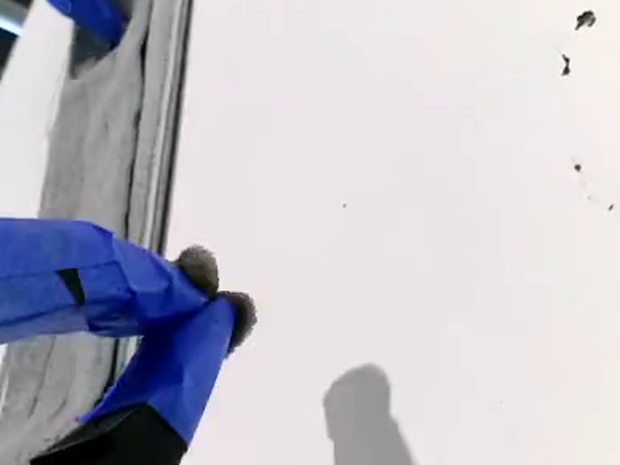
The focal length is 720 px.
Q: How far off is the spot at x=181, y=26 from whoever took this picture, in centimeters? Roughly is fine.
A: About 32 cm.
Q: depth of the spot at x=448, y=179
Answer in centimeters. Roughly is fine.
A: About 16 cm.
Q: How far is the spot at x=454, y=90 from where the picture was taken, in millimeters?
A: About 164 mm.
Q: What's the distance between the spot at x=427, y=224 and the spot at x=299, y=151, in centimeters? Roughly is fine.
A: About 6 cm.
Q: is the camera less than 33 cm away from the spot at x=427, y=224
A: Yes.
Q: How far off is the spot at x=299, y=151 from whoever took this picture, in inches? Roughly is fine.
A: About 8 in.
